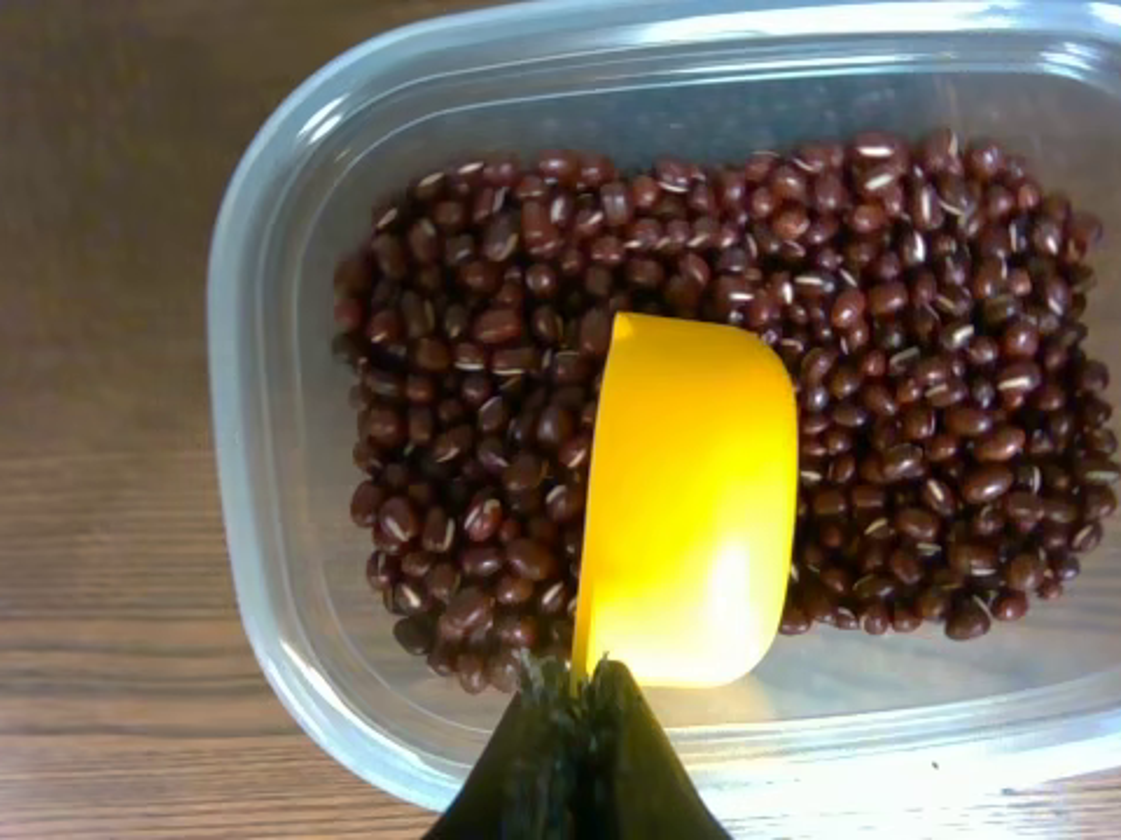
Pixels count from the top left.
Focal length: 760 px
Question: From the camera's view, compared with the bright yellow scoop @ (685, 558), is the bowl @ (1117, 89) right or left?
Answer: right

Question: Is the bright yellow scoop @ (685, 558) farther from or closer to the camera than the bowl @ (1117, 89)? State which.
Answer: closer

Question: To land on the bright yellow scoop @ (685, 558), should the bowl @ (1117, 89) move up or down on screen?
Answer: down

